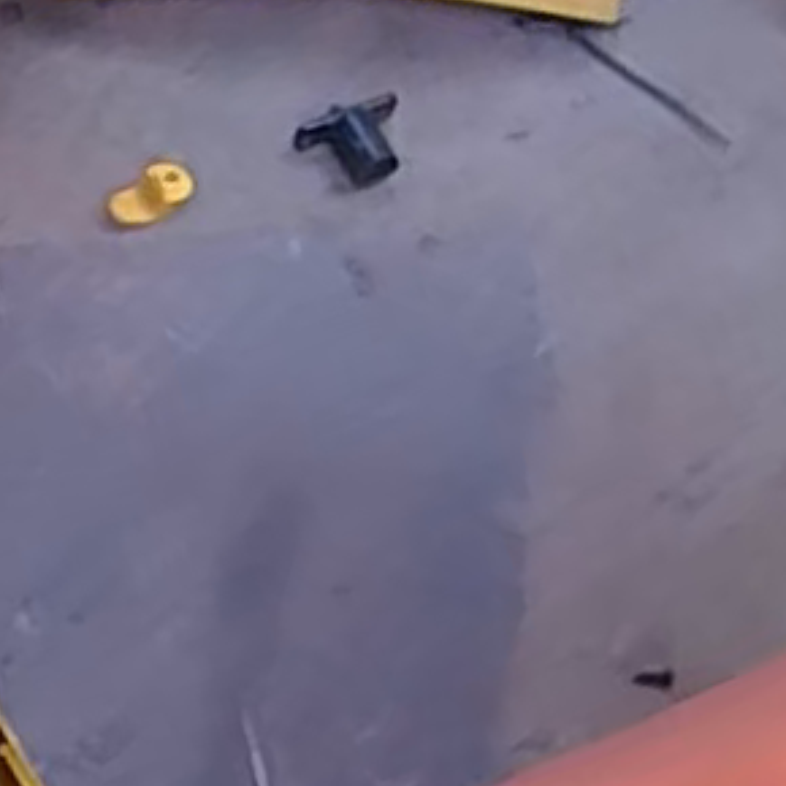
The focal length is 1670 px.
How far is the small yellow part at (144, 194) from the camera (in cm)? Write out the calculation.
Opposite edges: (111, 223), (188, 168)
True span ~ 5.1 cm
Apparent span = sqrt((188 - 111)**2 + (223 - 168)**2) = 95 px
Distance from the camera = focal length * true span / apparent span = 1670 * 5.1 / 95 = 89.7 cm
